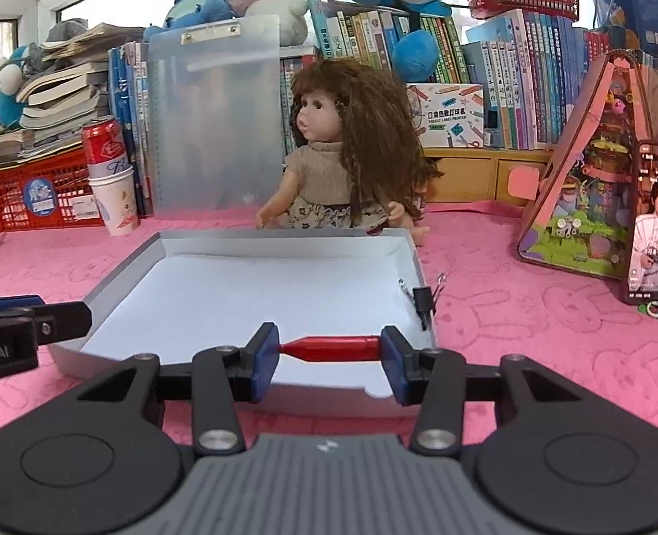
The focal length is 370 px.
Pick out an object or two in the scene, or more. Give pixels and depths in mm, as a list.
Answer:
- red plastic handle (331, 348): 147 mm

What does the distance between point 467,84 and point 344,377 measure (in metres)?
0.45

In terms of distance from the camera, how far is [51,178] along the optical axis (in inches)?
21.44

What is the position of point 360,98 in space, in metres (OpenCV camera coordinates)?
(0.035, -0.188, 0.386)

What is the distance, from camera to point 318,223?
486mm

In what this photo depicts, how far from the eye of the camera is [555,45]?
1.465 ft

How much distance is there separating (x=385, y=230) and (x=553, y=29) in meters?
0.46

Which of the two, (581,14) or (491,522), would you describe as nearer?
(491,522)

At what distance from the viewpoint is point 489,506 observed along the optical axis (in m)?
0.04

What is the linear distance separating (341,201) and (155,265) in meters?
0.24

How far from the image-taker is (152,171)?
1.813ft

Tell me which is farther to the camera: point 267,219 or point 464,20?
point 464,20

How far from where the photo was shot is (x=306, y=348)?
14.7 centimetres

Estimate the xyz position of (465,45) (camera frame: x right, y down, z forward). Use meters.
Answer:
(0.222, -0.354, 0.498)

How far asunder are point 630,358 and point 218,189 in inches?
22.82

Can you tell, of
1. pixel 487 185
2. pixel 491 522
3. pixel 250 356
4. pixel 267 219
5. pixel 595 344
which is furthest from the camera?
pixel 487 185

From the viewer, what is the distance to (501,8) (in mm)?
449

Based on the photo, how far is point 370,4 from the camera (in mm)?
479
